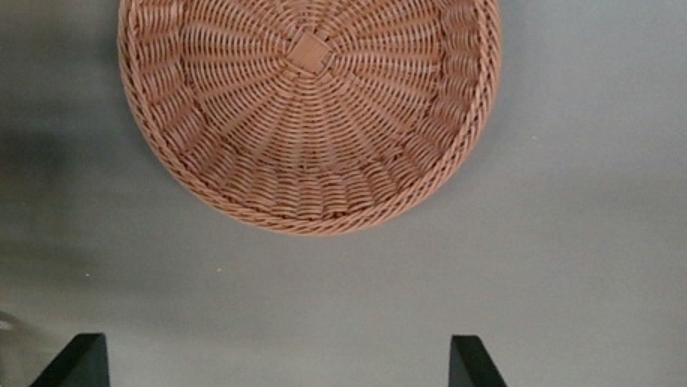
**Question:** Determine the lateral and vertical displacement of the end effector required to align it with the basket at (311, 38) in the gripper's own frame.
**Answer:** 0.001 m to the right and 0.097 m up

**Question:** How much distance separates the camera from the basket at (311, 38)?
**Answer:** roughly 0.481 m

